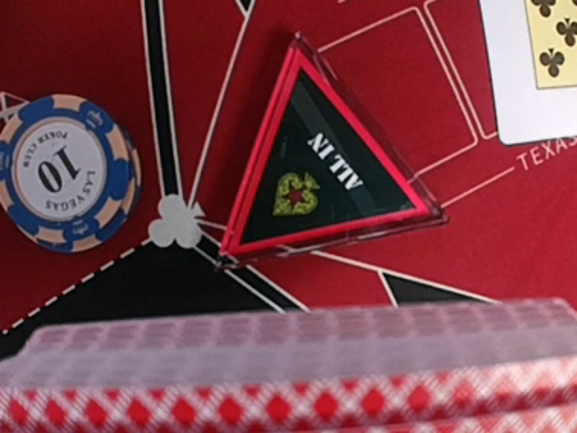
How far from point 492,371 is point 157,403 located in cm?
2.8

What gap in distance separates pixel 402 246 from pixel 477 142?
4.0cm

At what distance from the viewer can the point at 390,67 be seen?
0.144 meters

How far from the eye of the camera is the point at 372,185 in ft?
0.477

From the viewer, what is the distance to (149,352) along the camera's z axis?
4.5 cm

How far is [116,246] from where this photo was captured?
5.80 inches

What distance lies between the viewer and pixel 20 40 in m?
0.133

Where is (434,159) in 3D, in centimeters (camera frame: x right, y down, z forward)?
(4.4, -1.8, 15.0)

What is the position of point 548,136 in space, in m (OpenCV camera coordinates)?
(0.083, -0.028, 0.151)

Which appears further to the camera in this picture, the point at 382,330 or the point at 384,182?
the point at 384,182

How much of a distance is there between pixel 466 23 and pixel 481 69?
0.048ft

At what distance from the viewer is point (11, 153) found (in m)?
0.126

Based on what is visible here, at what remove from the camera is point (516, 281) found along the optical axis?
6.30 inches

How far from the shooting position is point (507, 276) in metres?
0.160

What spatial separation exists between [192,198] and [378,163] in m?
0.054

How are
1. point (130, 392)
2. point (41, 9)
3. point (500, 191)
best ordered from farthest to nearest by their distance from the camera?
1. point (500, 191)
2. point (41, 9)
3. point (130, 392)

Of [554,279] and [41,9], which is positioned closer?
[41,9]

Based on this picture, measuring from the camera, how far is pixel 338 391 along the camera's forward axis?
0.039 metres

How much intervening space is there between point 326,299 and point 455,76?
0.079 m

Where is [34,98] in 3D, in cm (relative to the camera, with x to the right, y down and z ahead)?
(-7.4, -3.6, 13.7)

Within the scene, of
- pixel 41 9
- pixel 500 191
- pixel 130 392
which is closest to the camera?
pixel 130 392

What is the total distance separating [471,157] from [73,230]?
11.7cm

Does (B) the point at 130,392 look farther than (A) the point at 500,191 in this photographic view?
No
